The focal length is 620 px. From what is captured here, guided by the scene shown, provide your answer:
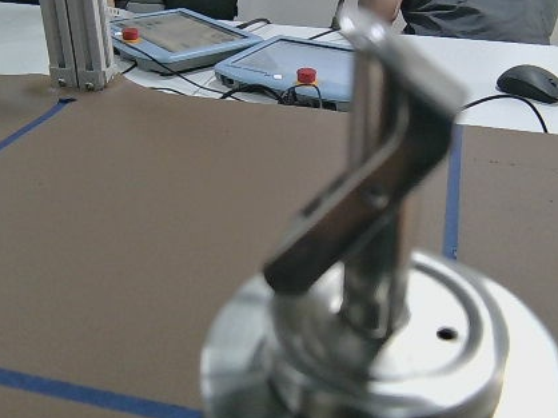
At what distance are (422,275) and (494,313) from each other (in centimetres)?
2.1

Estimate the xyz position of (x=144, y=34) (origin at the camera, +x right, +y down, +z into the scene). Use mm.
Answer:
(-246, -322, 1128)

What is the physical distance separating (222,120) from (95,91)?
0.501 ft

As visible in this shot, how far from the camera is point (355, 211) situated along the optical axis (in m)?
0.140

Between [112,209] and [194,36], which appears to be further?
[194,36]

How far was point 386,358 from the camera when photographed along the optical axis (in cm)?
15.1

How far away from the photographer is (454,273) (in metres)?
0.175

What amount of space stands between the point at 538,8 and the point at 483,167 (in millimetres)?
1294

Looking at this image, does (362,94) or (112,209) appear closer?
(362,94)

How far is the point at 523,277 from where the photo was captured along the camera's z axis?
40.2 centimetres

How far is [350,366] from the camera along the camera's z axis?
0.150m

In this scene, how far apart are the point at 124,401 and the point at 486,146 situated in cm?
40.3

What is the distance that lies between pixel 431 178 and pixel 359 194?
394 mm

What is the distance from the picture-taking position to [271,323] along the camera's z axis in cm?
16.8

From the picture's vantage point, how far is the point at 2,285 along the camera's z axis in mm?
393

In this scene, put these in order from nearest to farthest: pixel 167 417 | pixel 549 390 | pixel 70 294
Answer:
1. pixel 549 390
2. pixel 167 417
3. pixel 70 294

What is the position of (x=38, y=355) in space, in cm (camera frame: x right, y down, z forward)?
(-13.0, 7.9, 34.2)

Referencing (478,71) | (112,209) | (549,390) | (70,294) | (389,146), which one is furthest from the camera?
(478,71)

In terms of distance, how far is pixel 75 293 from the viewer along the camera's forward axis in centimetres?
38.8

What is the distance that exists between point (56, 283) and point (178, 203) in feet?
0.379

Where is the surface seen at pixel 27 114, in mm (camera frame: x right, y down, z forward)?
(-251, -95, 620)

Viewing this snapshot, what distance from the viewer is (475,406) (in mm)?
143

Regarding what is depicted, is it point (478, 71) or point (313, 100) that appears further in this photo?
point (478, 71)
